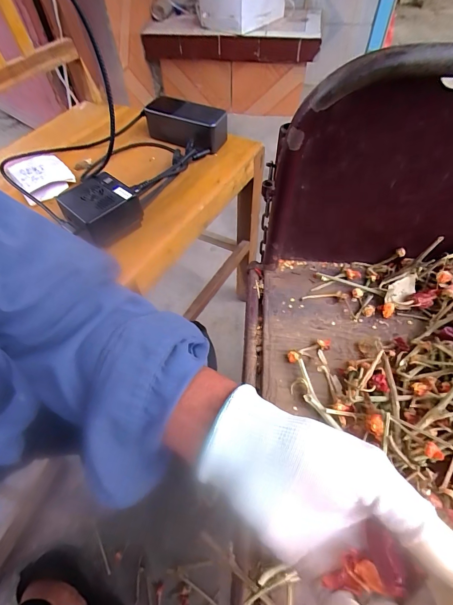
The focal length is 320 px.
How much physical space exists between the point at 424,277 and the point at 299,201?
0.559 ft

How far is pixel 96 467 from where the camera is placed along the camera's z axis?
246 millimetres

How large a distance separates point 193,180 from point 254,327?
0.264 metres

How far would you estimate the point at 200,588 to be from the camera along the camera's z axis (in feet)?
1.779

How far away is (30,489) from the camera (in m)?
0.592

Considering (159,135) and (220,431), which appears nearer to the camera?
(220,431)

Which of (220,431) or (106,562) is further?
(106,562)

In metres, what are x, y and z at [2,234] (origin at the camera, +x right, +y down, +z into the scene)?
(-0.169, -0.051, 0.244)

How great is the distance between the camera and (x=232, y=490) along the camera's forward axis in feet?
0.623

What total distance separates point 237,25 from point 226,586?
1531mm

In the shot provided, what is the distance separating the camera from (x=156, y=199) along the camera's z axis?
470mm

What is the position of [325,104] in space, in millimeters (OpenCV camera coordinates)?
(72, -143, 235)

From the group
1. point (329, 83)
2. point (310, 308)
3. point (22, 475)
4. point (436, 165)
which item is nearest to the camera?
point (329, 83)

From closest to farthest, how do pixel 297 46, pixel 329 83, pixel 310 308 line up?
pixel 329 83, pixel 310 308, pixel 297 46

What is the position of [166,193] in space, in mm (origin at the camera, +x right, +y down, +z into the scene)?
(-89, -161, 479)

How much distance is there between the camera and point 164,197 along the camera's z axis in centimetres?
47.3

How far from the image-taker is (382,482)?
16.1 cm

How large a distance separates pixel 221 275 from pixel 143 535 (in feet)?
1.632

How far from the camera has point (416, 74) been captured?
0.709 ft

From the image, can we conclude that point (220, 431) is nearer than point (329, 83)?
Yes

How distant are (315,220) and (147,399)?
267 millimetres

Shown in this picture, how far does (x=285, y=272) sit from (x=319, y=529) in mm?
272

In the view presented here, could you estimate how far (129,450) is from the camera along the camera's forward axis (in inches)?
9.45
